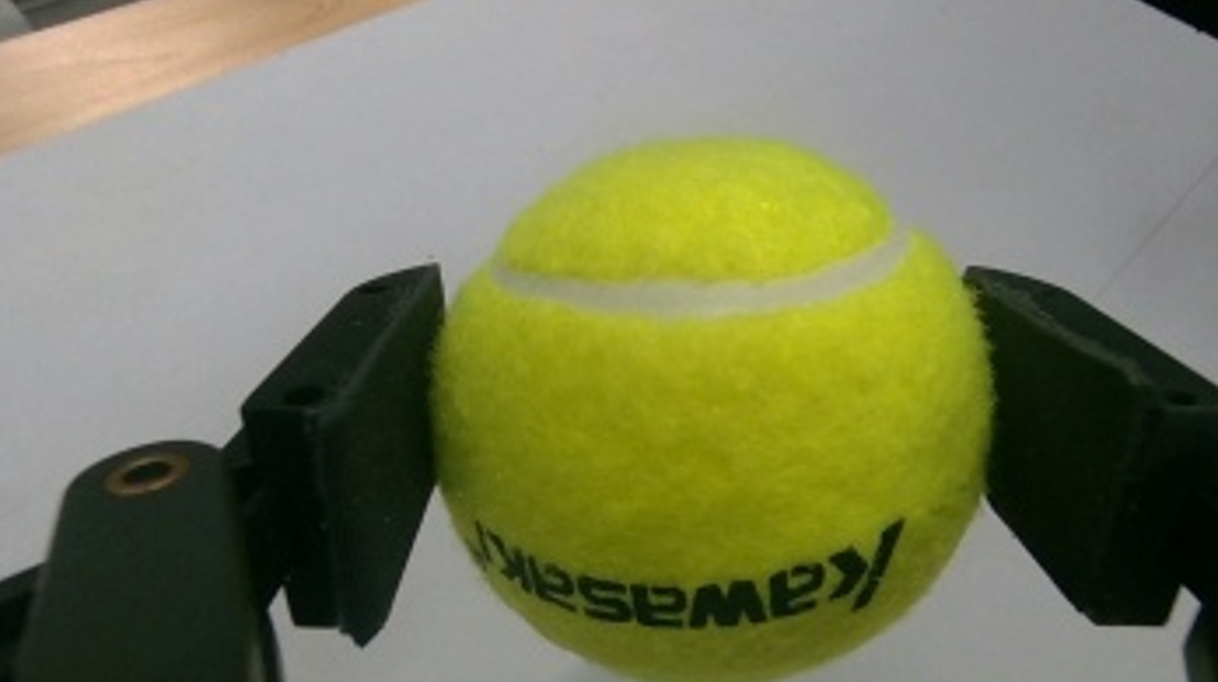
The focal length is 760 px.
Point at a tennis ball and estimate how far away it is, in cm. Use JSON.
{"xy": [708, 396], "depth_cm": 7.8}
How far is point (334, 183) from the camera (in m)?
0.271
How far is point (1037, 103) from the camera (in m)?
0.360
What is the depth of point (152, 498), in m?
0.070
